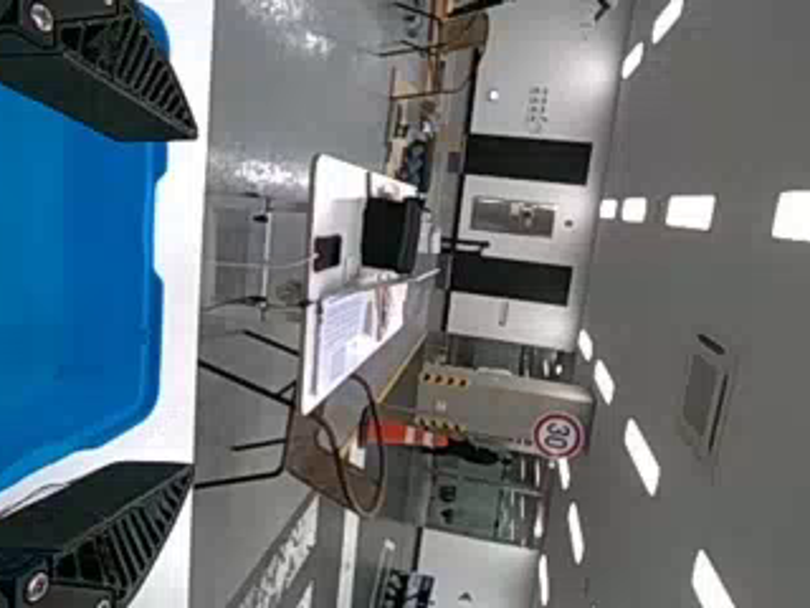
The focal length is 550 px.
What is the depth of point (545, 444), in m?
4.981
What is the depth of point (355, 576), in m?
5.723
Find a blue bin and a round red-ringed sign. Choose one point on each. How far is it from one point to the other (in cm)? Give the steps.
Blue bin: at (49, 279), depth: about 43.4 cm
Round red-ringed sign: at (560, 429), depth: about 492.2 cm
Gap across the image: about 209.5 cm
Depth gap = 492.2 - 43.4 = 448.8 cm
Total distance = sqrt(gap across the image^2 + depth gap^2) = sqrt(209.5^2 + 448.8^2) = 495.3 cm
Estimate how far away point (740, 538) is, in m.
3.277
